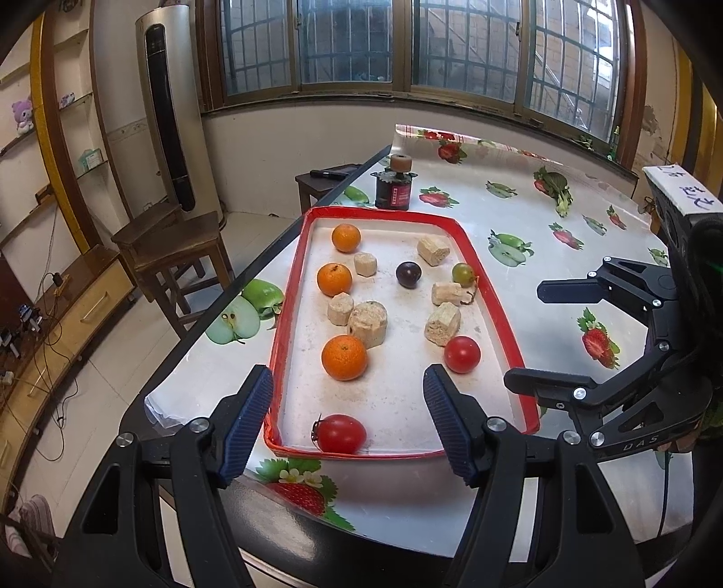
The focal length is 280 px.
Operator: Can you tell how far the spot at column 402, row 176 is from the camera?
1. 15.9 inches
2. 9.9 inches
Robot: 1
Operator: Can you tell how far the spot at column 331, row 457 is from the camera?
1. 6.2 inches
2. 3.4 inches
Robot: 1
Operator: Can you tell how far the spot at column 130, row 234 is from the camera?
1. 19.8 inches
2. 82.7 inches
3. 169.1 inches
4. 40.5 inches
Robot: 4
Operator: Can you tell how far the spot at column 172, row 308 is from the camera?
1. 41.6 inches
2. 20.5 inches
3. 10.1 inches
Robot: 1
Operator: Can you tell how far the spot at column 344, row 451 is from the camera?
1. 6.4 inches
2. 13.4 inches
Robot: 1
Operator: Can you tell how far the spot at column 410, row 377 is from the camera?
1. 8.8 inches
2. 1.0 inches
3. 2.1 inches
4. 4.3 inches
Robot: 1
